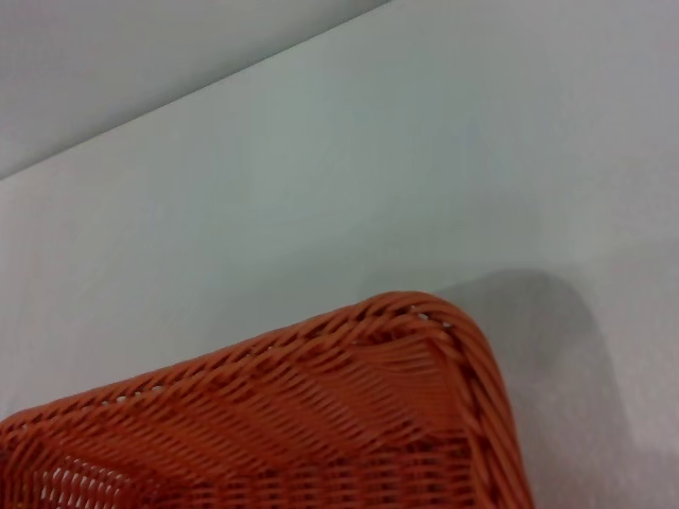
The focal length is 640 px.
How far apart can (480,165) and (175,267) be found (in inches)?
8.89

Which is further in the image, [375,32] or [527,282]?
[375,32]

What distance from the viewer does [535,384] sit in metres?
0.294

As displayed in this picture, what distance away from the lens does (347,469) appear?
31.1 centimetres

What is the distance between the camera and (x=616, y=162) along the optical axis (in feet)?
1.021

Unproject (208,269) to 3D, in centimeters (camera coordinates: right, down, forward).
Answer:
(-9.3, 0.9, 43.3)

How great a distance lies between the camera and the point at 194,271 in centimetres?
44.0

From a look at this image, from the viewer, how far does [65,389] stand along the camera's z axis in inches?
18.81

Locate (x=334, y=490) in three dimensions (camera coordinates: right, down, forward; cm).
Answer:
(-0.6, 11.3, 31.1)

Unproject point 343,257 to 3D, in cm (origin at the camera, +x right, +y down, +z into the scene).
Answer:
(-0.2, 0.1, 37.5)

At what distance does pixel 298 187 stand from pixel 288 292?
0.071 meters

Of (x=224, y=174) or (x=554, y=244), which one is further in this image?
(x=224, y=174)

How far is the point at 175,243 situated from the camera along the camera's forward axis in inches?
18.14

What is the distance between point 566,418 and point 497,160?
13.7 centimetres

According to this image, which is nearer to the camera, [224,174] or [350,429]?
[350,429]

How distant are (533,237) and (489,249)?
22 mm

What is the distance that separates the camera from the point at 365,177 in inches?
15.21

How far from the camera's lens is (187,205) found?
1.536ft

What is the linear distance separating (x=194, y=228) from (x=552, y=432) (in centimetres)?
27.9

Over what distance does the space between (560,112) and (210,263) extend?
23.9 cm

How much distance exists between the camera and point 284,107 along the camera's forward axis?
44.6 cm
